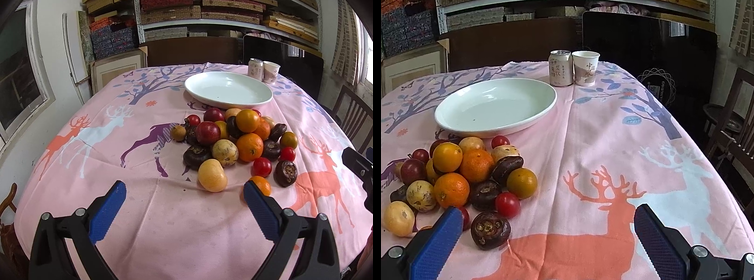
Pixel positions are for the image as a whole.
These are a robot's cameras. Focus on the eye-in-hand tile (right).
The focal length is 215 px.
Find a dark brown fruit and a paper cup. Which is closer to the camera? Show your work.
Dark brown fruit: pixel (489, 230), depth ≈ 20.2 cm
Paper cup: pixel (585, 68), depth ≈ 51.6 cm
Depths: 20.2 < 51.6
Answer: dark brown fruit
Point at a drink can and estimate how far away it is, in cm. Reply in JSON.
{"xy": [561, 68], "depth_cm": 52.7}
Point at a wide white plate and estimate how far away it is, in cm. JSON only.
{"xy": [495, 107], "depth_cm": 45.8}
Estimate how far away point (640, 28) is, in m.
1.05
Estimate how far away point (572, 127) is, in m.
0.38
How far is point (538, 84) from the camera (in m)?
0.50
